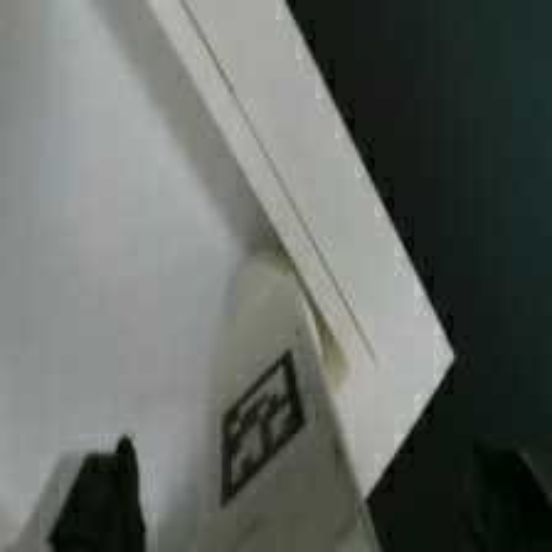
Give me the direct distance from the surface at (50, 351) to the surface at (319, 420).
~118 millimeters
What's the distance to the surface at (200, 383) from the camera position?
~159 millimeters
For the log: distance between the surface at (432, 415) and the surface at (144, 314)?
~128 millimeters
